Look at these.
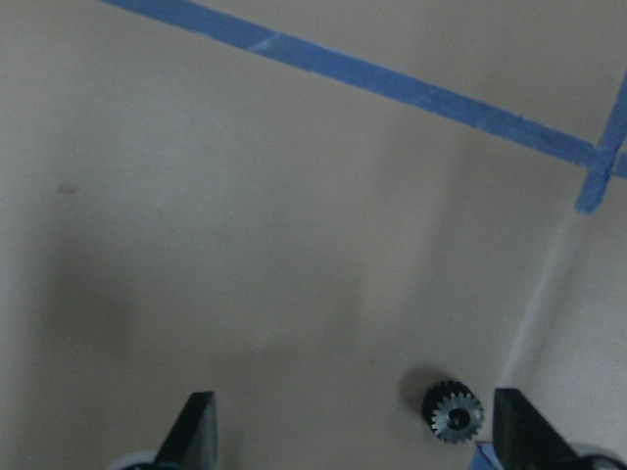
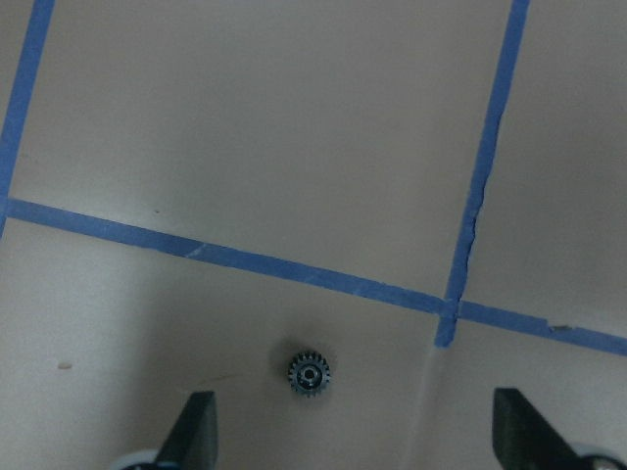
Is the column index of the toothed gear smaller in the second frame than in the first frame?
yes

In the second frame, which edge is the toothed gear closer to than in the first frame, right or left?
left

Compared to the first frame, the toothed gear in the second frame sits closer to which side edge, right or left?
left

